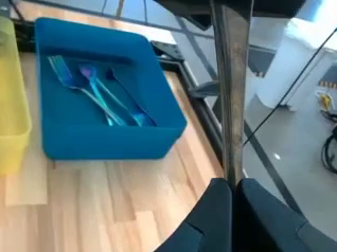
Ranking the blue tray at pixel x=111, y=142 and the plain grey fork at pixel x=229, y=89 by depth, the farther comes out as the blue tray.
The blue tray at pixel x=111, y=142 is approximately 19.5 cm in width.
